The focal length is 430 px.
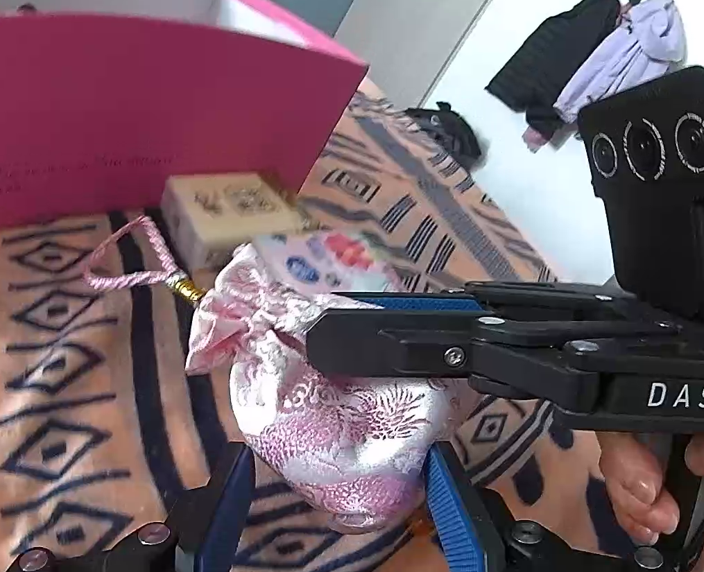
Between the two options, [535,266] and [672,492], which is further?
[535,266]

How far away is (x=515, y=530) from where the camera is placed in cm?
7.1

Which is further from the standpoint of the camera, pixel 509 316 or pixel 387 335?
pixel 509 316

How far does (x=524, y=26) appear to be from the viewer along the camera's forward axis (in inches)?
58.04

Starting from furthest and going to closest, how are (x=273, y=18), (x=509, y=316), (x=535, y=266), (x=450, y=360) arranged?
(x=535, y=266)
(x=273, y=18)
(x=509, y=316)
(x=450, y=360)

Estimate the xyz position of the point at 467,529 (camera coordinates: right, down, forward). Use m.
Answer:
(0.024, 0.049, 0.075)

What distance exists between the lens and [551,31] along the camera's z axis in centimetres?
134.5

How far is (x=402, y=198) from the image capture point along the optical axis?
380 millimetres

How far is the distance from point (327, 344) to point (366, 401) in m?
0.020

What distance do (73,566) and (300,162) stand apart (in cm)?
24.4

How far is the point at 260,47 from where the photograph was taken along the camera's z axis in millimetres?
180

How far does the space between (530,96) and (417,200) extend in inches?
52.08

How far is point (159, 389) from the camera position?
14.7cm

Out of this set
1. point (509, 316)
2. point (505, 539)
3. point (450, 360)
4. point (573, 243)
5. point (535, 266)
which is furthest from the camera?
point (573, 243)

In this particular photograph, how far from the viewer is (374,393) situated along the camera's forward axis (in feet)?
0.375

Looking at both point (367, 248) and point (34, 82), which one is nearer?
point (34, 82)

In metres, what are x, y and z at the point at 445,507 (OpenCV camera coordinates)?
(0.024, 0.053, 0.093)

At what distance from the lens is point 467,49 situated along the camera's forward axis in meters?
1.693

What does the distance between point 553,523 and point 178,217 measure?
255 millimetres

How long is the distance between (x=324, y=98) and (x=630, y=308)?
0.190m

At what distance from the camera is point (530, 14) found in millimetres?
1443

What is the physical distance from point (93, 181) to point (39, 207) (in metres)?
0.031

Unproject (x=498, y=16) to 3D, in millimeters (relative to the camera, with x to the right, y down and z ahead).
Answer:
(645, -1222, 1553)
